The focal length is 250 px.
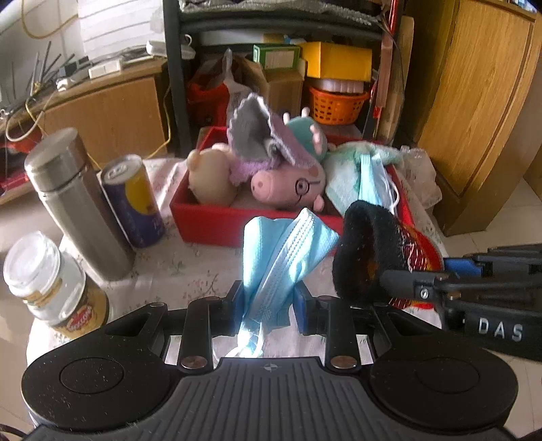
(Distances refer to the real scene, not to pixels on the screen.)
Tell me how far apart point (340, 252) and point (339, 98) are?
0.703 metres

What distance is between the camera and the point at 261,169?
0.276 m

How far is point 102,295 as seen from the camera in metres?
0.222

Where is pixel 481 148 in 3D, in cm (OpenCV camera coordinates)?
(58.0, -22.1, 48.8)

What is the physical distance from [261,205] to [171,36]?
47.2 cm

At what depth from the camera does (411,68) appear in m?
0.690

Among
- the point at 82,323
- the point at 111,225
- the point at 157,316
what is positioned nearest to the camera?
the point at 157,316

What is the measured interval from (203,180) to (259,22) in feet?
1.444

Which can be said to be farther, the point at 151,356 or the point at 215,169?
the point at 215,169

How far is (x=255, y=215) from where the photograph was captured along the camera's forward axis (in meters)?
0.262

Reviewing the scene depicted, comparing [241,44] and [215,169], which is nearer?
[215,169]

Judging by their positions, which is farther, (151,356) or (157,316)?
(157,316)

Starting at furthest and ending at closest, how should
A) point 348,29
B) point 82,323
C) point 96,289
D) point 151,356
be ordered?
point 348,29 → point 96,289 → point 82,323 → point 151,356

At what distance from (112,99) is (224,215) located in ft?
1.743

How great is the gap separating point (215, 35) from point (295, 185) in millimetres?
826

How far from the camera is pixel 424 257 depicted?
12.8 centimetres

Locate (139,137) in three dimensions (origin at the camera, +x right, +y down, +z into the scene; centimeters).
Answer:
(-36.2, -25.3, 60.1)

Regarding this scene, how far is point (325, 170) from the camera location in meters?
0.323

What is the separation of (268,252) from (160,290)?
7.52 inches

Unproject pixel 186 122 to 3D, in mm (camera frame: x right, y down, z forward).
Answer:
(-222, -282, 602)

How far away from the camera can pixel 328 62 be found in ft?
1.896

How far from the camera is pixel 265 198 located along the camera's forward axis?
10.95 inches

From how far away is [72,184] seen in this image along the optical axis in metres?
0.166
